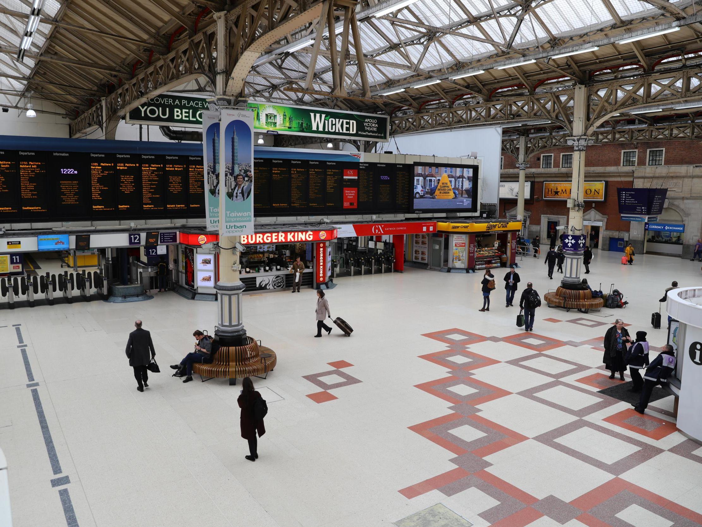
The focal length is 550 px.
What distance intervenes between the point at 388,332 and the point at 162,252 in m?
11.0

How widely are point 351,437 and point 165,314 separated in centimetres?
990

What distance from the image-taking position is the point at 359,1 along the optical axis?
28.4ft

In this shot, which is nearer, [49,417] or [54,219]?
[49,417]

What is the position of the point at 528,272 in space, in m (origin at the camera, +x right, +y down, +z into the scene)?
(8.60, 0.41, 26.55)

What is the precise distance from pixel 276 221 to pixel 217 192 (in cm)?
1085

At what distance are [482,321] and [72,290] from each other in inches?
536

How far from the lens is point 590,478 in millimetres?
7449

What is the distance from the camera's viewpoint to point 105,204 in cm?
1847

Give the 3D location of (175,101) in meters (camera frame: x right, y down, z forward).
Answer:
(-5.91, -5.46, 18.45)

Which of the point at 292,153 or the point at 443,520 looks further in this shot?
the point at 292,153

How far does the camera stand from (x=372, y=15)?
12.9 m

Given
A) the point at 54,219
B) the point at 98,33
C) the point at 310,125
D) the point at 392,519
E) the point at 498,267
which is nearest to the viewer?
the point at 392,519

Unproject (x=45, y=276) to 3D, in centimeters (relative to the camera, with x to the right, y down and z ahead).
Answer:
(-1018, 43, 1822)

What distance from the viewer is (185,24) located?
12.2m

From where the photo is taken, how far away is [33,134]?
30.5m

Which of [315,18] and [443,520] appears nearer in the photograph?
[443,520]

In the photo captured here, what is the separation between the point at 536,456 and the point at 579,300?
441 inches

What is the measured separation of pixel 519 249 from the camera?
3316 cm

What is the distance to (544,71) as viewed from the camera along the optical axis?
2031 cm

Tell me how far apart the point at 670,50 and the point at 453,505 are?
1598 centimetres

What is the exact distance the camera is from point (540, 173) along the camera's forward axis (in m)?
41.5

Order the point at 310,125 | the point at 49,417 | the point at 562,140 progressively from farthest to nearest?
the point at 562,140 → the point at 310,125 → the point at 49,417
